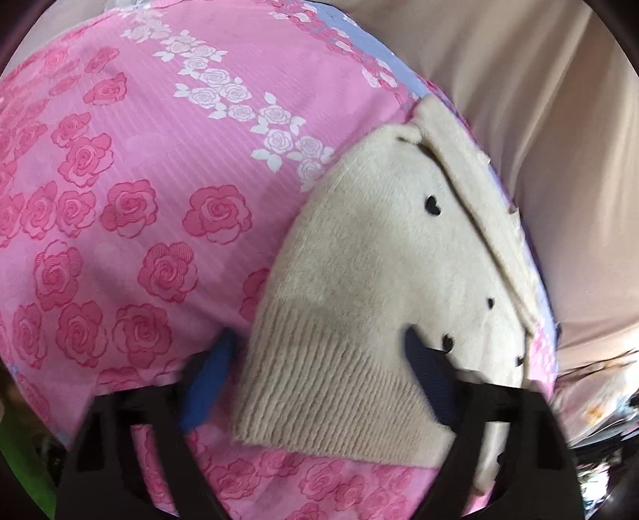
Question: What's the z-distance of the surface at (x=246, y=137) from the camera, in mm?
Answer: From the lens, the surface at (x=246, y=137) is about 170mm away.

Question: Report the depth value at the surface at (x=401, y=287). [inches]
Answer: The distance between the lens and the surface at (x=401, y=287) is 7.3in.

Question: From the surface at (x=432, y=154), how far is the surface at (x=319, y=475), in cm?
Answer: A string stretched from the surface at (x=432, y=154) to the surface at (x=319, y=475) would measure 38.3cm.

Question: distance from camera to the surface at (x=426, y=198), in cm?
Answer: Along the camera's viewing axis, the surface at (x=426, y=198) is 24.8cm out.

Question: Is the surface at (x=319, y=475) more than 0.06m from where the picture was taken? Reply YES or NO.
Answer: YES.

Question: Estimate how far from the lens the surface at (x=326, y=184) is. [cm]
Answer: The z-distance from the camera to the surface at (x=326, y=184) is 18.0cm.

